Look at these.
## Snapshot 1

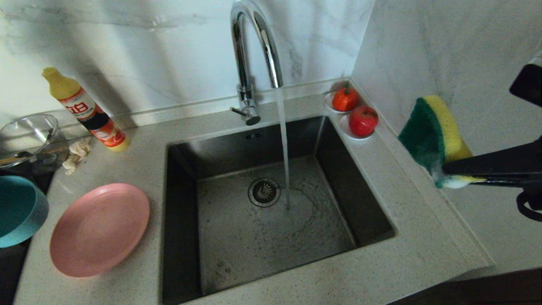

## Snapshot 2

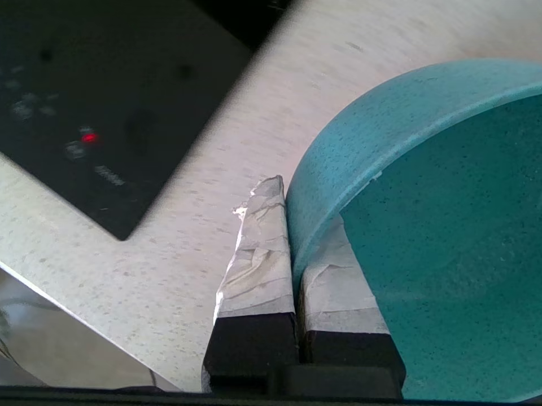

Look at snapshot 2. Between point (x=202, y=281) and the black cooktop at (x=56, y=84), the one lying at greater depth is point (x=202, y=281).
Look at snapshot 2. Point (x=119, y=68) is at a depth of 10.2 inches.
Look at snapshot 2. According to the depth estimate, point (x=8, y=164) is 11.3 inches from the camera.
